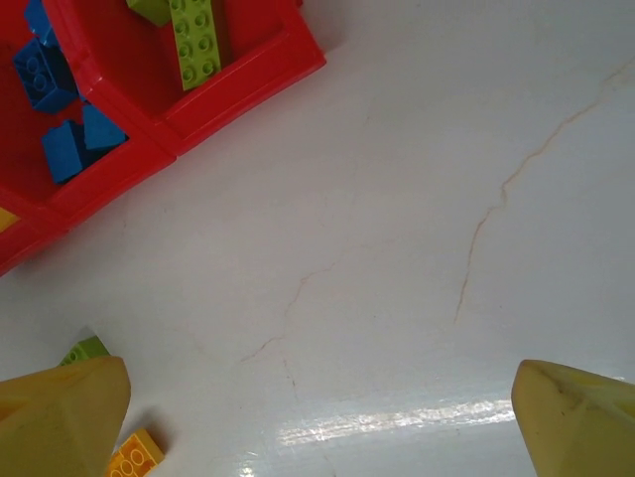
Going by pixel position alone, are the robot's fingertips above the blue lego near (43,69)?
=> no
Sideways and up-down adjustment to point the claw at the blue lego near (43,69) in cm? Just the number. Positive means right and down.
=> -22.0, -5.5
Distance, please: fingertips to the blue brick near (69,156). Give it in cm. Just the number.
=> 28.6
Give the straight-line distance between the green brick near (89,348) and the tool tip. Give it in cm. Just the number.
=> 31.2
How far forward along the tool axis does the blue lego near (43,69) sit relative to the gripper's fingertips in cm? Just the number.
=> 26.3
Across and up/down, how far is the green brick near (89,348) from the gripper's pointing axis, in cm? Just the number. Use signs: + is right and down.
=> -19.6, 16.0
